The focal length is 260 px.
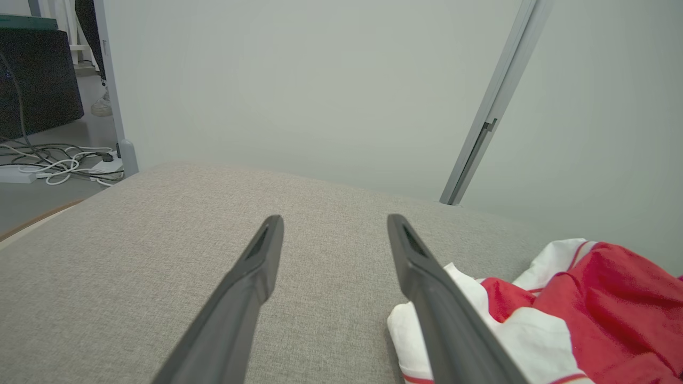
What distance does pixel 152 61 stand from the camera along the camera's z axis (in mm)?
648

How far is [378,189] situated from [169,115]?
610 millimetres

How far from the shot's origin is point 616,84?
59.1cm

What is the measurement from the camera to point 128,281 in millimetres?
217

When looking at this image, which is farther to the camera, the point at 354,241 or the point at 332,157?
the point at 332,157

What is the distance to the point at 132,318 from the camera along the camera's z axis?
0.191 m

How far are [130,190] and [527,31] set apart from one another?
816 millimetres

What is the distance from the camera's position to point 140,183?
1.201ft

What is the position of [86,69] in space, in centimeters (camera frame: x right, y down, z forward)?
(-187.5, -86.9, 184.8)

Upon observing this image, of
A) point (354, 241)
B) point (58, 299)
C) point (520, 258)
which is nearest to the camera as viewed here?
point (58, 299)

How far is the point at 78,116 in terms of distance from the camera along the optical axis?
1369mm

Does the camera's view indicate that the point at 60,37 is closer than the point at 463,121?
No

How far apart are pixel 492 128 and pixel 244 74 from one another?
0.642 m

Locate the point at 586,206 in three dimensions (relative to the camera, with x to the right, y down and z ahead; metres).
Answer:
(0.704, 0.055, 0.732)

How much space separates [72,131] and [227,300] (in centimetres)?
179.5

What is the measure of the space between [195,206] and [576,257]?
0.432 metres

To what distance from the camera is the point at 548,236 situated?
1.410 ft

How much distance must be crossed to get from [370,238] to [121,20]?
78.8 cm

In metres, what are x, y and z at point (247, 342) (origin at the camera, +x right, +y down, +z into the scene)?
(-0.024, 0.040, 0.067)

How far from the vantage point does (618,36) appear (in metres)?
0.549

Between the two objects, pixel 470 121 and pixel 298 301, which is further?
pixel 470 121

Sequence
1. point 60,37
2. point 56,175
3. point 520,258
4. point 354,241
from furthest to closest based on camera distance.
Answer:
point 60,37 → point 56,175 → point 520,258 → point 354,241

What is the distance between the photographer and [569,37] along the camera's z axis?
1.850 feet
